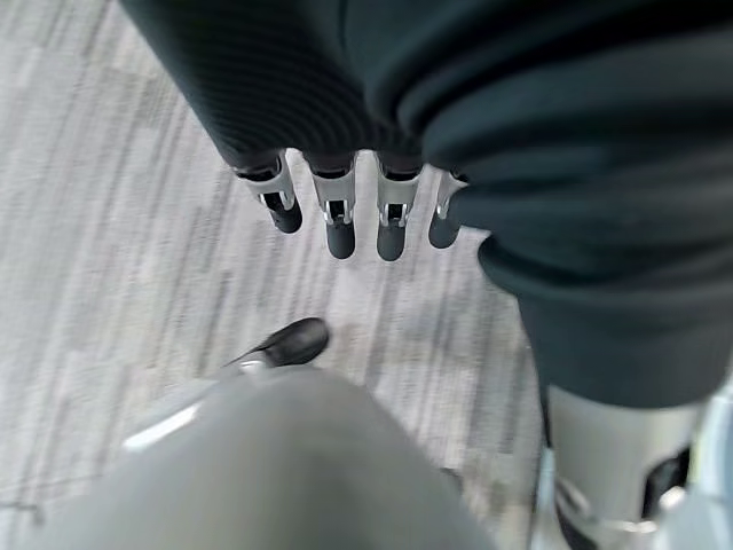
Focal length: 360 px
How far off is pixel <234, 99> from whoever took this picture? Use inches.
3 in
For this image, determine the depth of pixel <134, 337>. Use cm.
49 cm
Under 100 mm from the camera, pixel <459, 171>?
yes
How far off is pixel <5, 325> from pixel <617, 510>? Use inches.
26 in
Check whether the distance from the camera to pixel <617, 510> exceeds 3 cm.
yes
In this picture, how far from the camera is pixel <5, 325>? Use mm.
465 mm
